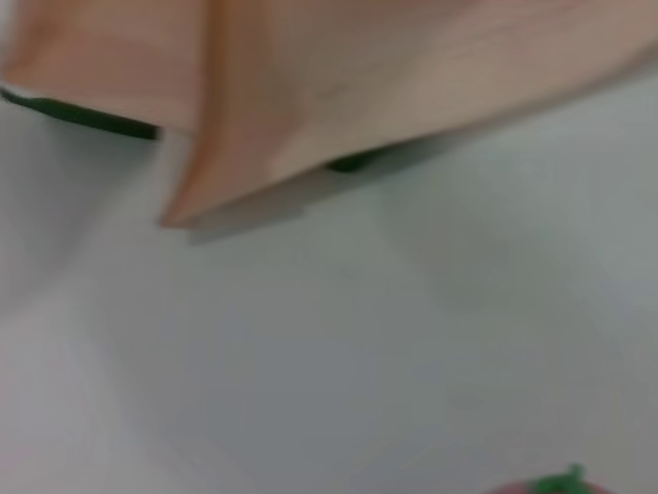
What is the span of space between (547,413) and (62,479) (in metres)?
0.180

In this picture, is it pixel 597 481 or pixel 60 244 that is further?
pixel 60 244

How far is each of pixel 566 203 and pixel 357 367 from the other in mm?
84

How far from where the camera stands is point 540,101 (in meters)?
0.286

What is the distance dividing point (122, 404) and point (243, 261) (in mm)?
68

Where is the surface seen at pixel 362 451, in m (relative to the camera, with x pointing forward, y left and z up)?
(0.280, -0.010, -0.063)

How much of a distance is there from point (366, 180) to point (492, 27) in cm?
6.7

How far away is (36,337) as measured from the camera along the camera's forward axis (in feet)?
1.190

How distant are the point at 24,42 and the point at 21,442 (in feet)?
0.538

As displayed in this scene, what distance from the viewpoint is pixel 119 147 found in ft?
1.231

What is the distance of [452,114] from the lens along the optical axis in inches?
11.62

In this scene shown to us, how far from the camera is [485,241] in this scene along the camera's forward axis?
0.282 m

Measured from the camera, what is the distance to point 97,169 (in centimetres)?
37.7

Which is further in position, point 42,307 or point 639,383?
point 42,307

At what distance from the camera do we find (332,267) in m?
0.306

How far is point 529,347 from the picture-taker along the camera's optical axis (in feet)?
0.866

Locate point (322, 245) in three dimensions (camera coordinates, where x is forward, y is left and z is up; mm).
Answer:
(311, 2, 1)

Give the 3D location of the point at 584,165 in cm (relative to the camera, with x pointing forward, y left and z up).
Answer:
(27.2, -7.8, 2.5)

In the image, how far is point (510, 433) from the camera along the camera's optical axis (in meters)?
0.259

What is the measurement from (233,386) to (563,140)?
5.41 inches
